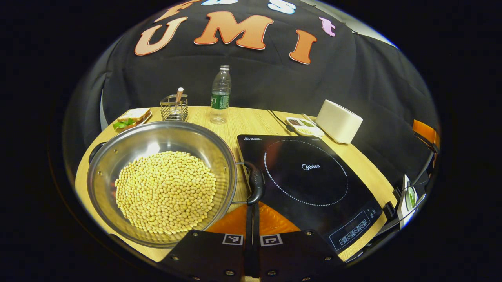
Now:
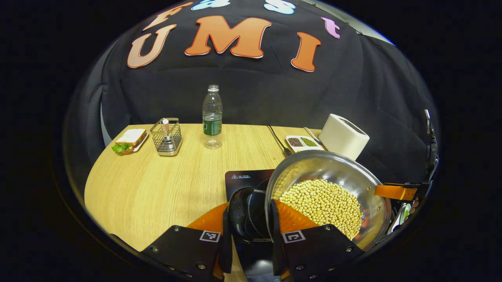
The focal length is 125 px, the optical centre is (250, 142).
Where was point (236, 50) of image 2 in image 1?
[241, 42]
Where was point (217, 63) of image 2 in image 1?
[223, 52]
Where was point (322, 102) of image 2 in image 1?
[317, 91]
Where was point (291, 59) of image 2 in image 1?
[289, 52]
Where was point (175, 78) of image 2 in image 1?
[181, 65]
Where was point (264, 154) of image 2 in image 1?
[268, 129]
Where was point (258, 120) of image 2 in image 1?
[258, 105]
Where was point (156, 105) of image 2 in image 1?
[158, 90]
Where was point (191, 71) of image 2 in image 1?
[198, 58]
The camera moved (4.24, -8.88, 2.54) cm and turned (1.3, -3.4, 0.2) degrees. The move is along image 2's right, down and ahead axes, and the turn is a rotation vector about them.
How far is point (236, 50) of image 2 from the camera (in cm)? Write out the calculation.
Same point in image 1: (241, 42)
Lens distortion: too large to triangulate
Estimated depth ≈ 42.8 cm
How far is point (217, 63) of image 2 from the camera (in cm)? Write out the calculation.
Same point in image 1: (223, 52)
Lens distortion: too large to triangulate
Estimated depth ≈ 46.3 cm
